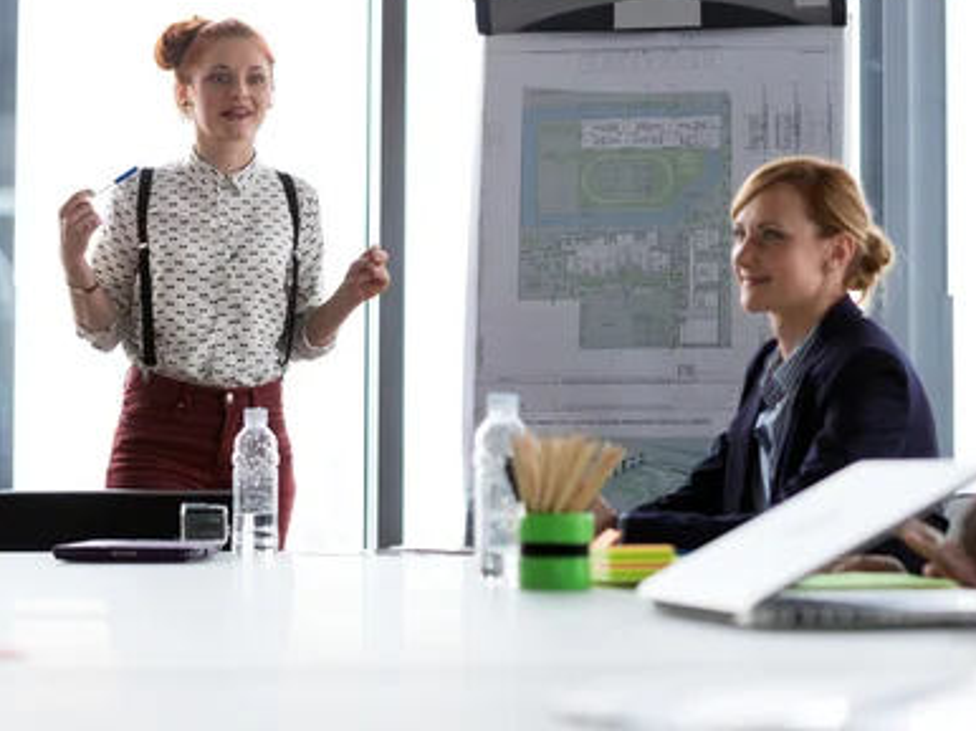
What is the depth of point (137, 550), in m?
2.71
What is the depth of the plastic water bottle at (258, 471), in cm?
326.2
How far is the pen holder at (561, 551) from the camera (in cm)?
215.8
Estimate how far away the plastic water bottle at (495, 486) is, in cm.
240.0
